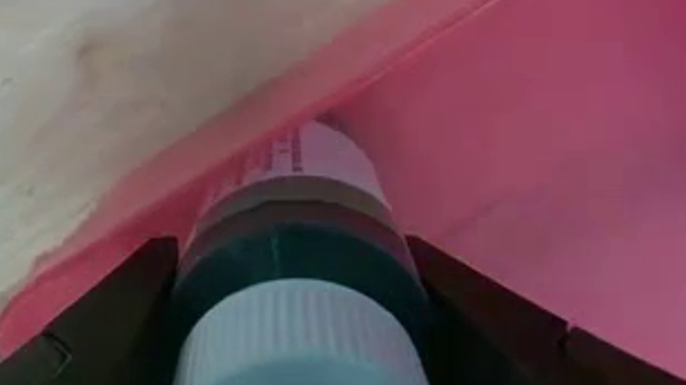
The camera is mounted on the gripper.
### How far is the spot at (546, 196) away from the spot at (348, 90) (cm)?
As the crow flies, the spot at (546, 196) to the spot at (348, 90) is 5 centimeters.

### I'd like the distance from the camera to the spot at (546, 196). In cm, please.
Looking through the camera, the spot at (546, 196) is about 18 centimeters away.

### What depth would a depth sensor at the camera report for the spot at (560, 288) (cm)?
The distance between the lens and the spot at (560, 288) is 19 centimeters.

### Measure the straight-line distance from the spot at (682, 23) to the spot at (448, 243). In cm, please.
Between the spot at (682, 23) and the spot at (448, 243), the distance is 7 centimeters.

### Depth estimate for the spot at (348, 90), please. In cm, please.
In camera coordinates, the spot at (348, 90) has a depth of 16 centimeters.

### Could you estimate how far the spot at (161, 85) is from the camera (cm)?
By my estimate, the spot at (161, 85) is 15 centimeters from the camera.

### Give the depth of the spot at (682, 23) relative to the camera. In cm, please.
The depth at the spot at (682, 23) is 17 centimeters.

